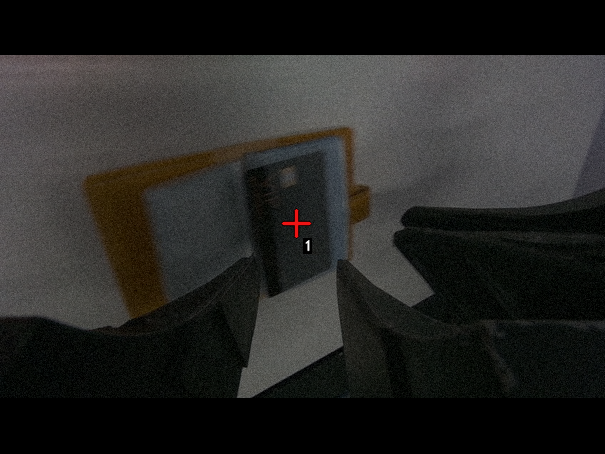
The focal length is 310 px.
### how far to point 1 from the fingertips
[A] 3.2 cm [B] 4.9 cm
B

